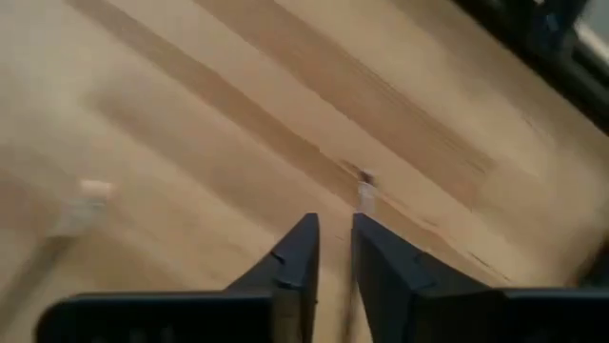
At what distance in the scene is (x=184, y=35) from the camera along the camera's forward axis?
0.177 metres

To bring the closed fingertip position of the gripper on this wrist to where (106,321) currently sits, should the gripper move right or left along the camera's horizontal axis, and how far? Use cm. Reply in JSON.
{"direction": "left", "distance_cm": 3.4}

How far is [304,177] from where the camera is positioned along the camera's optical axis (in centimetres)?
19.2

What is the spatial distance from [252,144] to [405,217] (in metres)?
0.108

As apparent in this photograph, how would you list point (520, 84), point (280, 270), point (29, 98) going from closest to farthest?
point (280, 270), point (29, 98), point (520, 84)

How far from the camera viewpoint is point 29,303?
0.185 meters

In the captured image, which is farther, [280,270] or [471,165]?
[471,165]

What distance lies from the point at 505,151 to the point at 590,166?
63 millimetres

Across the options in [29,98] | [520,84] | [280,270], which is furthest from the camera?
[520,84]

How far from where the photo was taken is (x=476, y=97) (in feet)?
0.642

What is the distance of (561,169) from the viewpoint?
0.674 ft

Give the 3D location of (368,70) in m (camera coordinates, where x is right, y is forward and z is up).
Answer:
(0.036, 0.188, 0.062)

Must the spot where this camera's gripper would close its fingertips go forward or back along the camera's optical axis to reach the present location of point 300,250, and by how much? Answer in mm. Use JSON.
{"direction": "back", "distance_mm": 34}

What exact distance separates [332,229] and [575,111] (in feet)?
0.585

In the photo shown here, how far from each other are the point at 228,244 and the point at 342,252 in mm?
72

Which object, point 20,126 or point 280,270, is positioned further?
point 20,126

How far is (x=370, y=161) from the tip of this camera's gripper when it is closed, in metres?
0.093

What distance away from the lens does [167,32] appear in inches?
6.93

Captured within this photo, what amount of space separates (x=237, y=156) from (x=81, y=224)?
0.333 ft

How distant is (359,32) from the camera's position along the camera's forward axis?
185 millimetres

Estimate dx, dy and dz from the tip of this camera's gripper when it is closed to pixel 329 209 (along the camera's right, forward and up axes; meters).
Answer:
(0.002, 0.086, -0.004)

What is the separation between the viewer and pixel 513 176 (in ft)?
0.667

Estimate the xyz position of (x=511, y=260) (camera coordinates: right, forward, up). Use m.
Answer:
(0.138, 0.209, -0.060)

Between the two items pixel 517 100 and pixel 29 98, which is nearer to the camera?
pixel 29 98

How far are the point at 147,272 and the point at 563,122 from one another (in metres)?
0.284

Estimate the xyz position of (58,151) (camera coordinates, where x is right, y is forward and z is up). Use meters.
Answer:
(-0.146, 0.177, 0.012)

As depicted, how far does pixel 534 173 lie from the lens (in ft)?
0.670
